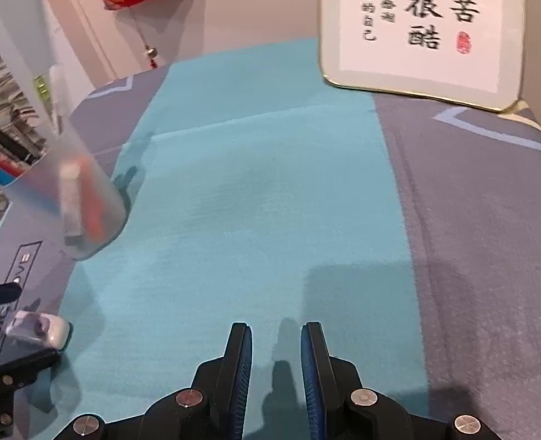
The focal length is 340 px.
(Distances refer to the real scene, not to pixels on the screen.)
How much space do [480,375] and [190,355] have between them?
157 millimetres

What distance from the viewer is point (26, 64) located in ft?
1.933

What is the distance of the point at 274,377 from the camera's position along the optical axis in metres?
0.161

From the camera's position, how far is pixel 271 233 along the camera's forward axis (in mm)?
219

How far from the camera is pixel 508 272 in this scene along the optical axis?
0.533 feet

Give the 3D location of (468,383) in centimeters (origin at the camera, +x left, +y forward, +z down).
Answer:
(-9.7, 13.3, 7.9)

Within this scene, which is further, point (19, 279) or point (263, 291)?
point (19, 279)

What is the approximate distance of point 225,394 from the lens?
0.078 m

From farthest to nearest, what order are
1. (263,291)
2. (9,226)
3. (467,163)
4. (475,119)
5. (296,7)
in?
(296,7) → (9,226) → (475,119) → (467,163) → (263,291)

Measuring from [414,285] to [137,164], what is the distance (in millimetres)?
259

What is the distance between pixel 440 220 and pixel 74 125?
46.2 cm

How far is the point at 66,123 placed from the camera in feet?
0.680

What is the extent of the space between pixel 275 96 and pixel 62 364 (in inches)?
11.68

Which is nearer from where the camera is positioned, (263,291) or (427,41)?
(263,291)

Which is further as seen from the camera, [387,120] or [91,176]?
[387,120]

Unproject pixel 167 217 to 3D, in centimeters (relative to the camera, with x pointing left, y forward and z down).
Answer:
(7.8, 25.0, -0.2)

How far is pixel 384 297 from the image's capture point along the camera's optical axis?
0.174 metres

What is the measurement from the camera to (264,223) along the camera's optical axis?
22.6 cm

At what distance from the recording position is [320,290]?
7.33 inches

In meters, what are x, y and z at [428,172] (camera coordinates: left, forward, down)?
(-0.111, 0.222, -0.035)

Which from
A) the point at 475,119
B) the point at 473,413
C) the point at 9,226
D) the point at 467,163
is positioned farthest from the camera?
the point at 9,226

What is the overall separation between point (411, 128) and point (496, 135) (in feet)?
0.248

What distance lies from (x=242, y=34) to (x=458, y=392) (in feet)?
2.165
